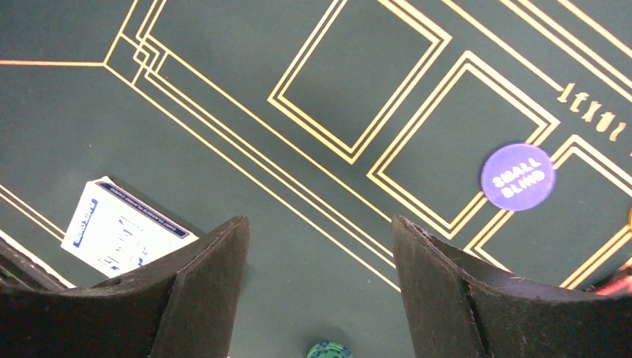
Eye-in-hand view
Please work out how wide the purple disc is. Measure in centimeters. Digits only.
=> 4.8
